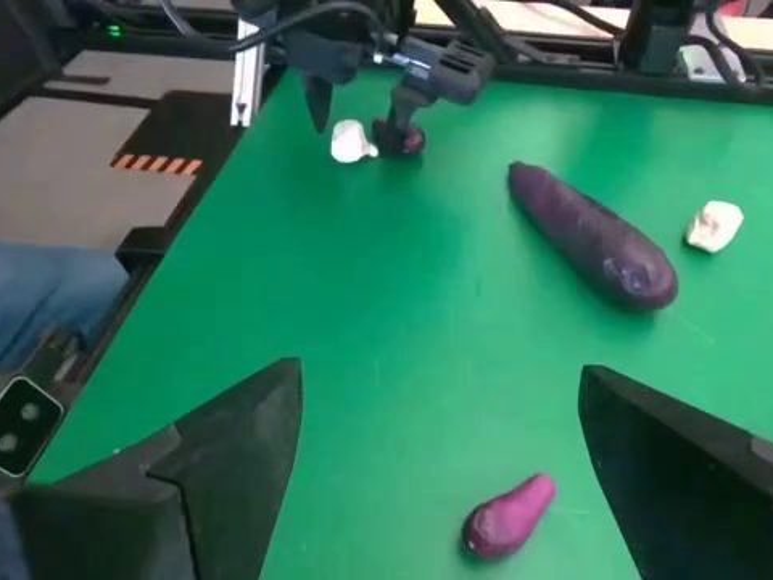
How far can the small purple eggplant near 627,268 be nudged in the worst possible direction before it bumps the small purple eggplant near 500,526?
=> around 12.4 cm
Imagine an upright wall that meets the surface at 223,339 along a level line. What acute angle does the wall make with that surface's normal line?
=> around 0°
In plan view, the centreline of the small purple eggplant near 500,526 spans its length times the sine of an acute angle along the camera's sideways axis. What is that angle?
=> around 64°
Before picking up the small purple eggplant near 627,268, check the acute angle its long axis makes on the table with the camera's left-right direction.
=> around 61°
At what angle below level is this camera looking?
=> around 51°
